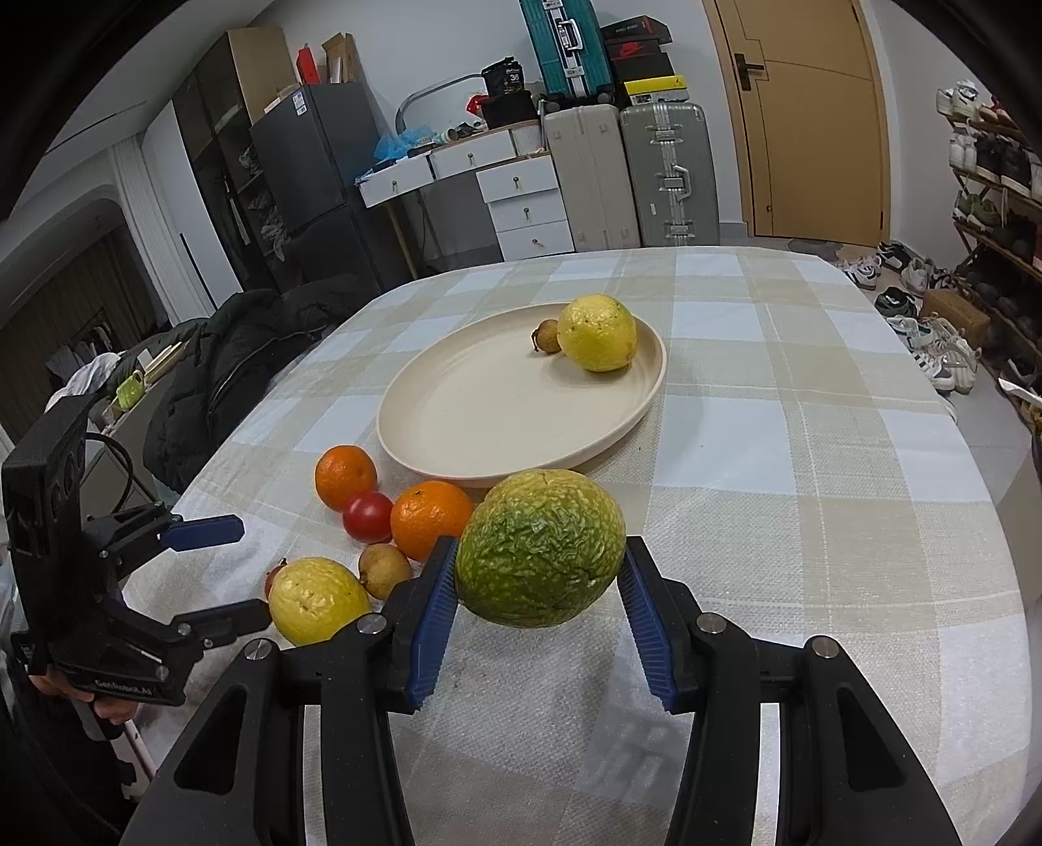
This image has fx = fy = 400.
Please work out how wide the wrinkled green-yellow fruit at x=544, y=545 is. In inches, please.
Approximately 1.8 in.
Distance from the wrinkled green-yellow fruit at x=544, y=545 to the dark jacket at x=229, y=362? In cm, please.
Approximately 90.4 cm.
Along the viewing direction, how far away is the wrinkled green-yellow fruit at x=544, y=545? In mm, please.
Approximately 100 mm.
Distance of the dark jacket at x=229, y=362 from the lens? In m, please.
Approximately 0.663 m.
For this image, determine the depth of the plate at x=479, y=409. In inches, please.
Approximately 11.3 in.
